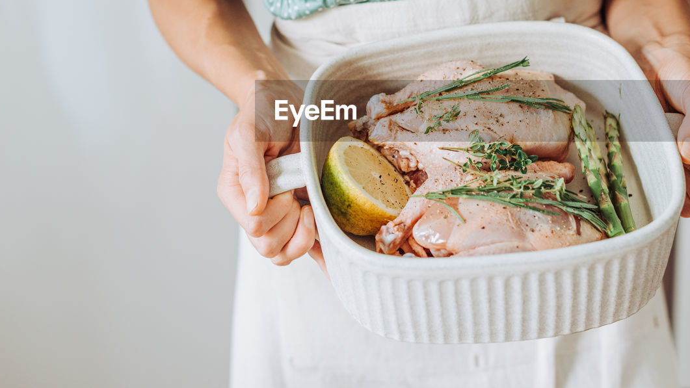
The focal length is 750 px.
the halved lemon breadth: 7.1 centimeters.
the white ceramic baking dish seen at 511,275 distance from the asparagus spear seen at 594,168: 14.4 centimeters.
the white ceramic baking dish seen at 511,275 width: 26.9 centimeters.
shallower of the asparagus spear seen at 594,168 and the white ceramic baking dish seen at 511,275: The white ceramic baking dish.
